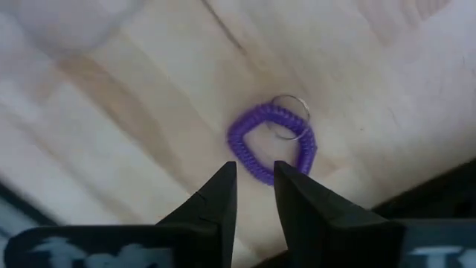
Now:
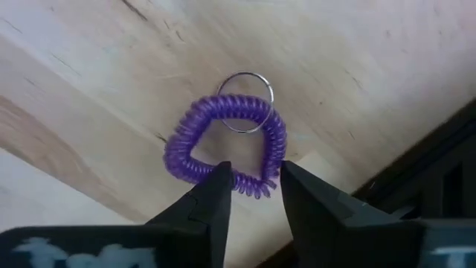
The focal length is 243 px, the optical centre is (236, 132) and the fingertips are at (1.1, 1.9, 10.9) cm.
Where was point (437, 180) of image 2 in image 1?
[449, 208]
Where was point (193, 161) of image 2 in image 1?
[245, 153]
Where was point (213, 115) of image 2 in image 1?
[262, 118]
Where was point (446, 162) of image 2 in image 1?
[460, 195]
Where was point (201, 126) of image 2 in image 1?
[251, 125]
